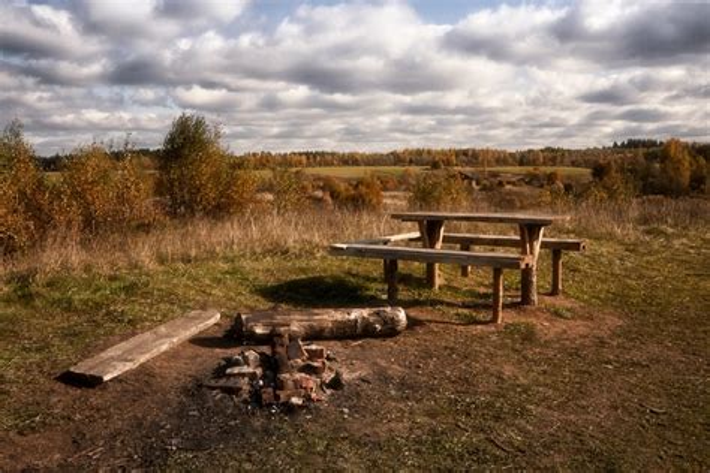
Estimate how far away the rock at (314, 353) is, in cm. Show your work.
Edge pixels: (303, 350), (325, 350)
Physical size ~ 17.3 cm
Size in pixels = 325 - 303 = 22 px
Focal length ~ 680 px
Distance from the camera = focal length * physical size / size in pixels = 680 * 17.3 / 22 = 534.7 cm
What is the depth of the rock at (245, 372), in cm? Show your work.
Edge pixels: (225, 370), (262, 373)
Physical size ~ 27.2 cm
Size in pixels = sqrt((262 - 225)**2 + (373 - 370)**2) = 37 px
Distance from the camera = focal length * physical size / size in pixels = 680 * 27.2 / 37 = 499.9 cm
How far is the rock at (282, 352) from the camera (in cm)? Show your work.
Edge pixels: (279, 331), (282, 374)
Physical size ~ 33.8 cm
Size in pixels = sqrt((282 - 279)**2 + (374 - 331)**2) = 43 px
Distance from the camera = focal length * physical size / size in pixels = 680 * 33.8 / 43 = 534.5 cm
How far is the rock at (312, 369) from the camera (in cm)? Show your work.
Edge pixels: (299, 368), (325, 370)
Physical size ~ 19.3 cm
Size in pixels = sqrt((325 - 299)**2 + (370 - 368)**2) = 26 px
Distance from the camera = focal length * physical size / size in pixels = 680 * 19.3 / 26 = 504.8 cm
